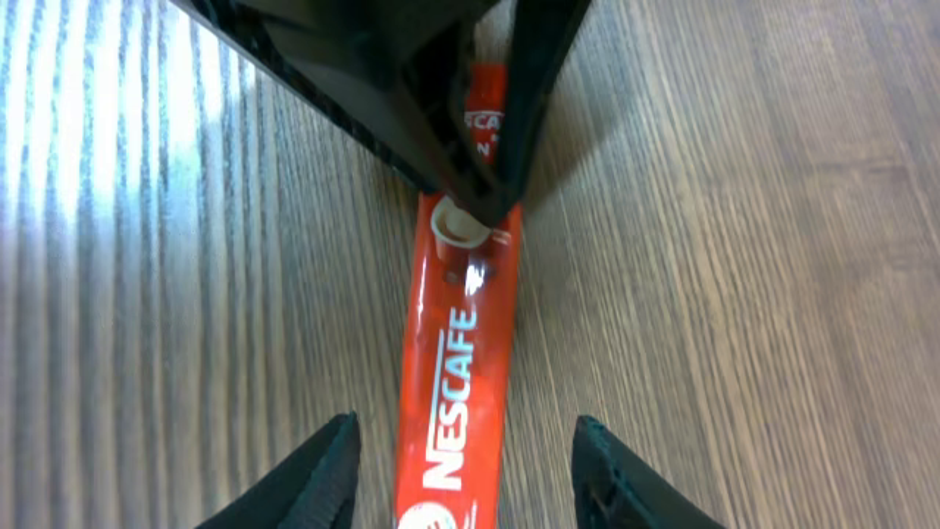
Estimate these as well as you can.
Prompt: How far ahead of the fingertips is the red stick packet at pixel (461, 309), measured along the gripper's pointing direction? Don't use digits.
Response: Four centimetres.

